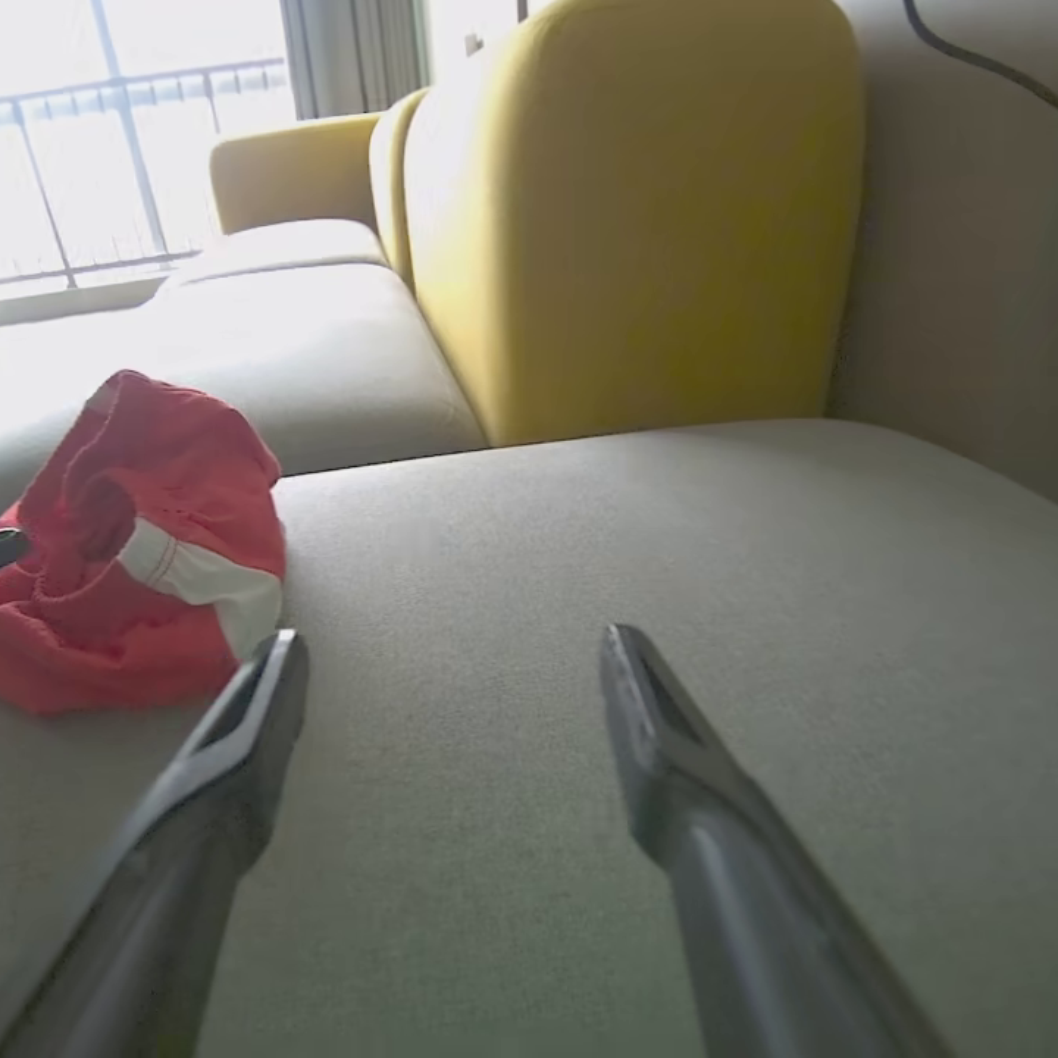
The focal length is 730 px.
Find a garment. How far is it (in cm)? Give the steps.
Location: (135, 604)
Endpoints: (31, 710), (248, 426)
Apparent size = sqrt((248 - 31)^2 + (710 - 426)^2) = 357 px
Real size ≈ 15.0 cm
Depth = focal length * real size / apparent size = 730 * 15.0 / 357 = 30.7 cm
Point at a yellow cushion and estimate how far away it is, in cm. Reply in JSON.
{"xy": [638, 144], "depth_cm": 53.4}
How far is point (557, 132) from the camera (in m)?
0.540
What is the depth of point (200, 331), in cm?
103.4
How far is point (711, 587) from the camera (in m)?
0.326
